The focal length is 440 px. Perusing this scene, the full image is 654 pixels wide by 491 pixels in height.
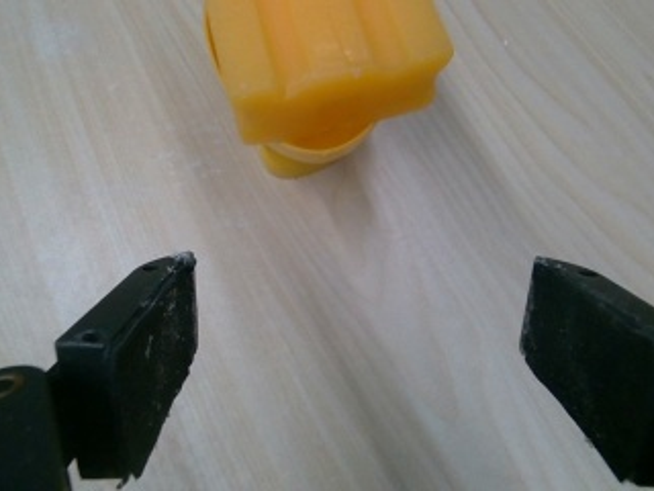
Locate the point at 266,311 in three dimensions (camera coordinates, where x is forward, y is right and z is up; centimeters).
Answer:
(19.4, -2.6, -2.9)

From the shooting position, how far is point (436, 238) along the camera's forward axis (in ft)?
0.672

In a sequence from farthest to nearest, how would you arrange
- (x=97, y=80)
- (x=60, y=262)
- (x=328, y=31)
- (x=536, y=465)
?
(x=97, y=80), (x=60, y=262), (x=536, y=465), (x=328, y=31)

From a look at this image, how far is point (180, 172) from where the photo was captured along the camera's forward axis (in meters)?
0.213

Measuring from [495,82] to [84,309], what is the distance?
22.7 cm

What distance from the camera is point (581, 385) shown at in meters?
0.080

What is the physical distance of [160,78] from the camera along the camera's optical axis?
22.9cm

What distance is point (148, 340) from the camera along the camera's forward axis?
73 millimetres

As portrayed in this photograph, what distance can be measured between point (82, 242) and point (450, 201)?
17.2 centimetres

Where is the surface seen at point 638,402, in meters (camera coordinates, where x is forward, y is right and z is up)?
(0.068, 0.047, -0.024)

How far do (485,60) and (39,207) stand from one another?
9.24 inches

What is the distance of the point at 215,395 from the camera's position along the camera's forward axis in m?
0.183

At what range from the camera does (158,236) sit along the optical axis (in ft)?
0.666

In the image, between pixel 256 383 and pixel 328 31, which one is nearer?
pixel 328 31

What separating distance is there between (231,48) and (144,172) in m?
0.103

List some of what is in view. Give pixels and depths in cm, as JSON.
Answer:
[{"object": "toy", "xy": [325, 72], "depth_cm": 13.0}]

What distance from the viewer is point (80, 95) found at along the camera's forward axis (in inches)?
8.86

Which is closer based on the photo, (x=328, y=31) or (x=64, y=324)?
(x=328, y=31)
